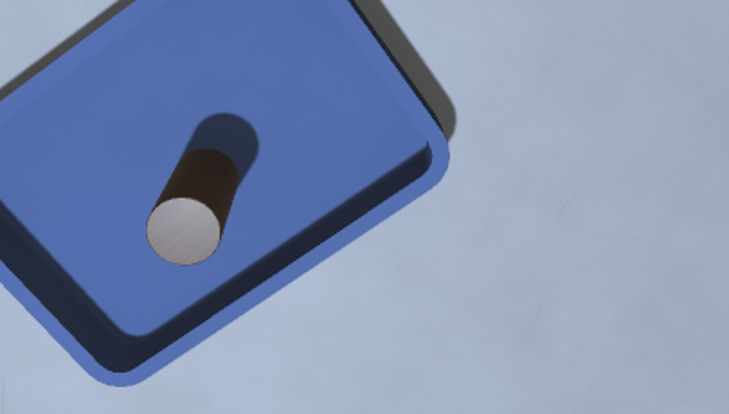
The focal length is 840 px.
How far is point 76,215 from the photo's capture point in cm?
30.5

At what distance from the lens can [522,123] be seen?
30.0cm

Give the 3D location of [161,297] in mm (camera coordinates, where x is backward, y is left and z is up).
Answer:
(-319, 75, -33)

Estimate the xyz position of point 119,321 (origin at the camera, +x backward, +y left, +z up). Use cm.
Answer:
(-32.2, 9.1, -4.2)

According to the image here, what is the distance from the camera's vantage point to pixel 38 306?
0.297 metres

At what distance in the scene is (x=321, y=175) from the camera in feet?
0.990

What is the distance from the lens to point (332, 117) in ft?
0.964

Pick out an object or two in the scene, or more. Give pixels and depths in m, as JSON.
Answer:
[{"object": "cylinder", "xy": [193, 207], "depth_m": 0.255}, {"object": "tray", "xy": [166, 101], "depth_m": 0.290}]

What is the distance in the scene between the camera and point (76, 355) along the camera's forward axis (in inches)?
12.02

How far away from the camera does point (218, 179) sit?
27.7 centimetres

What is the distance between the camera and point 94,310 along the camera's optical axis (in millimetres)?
320
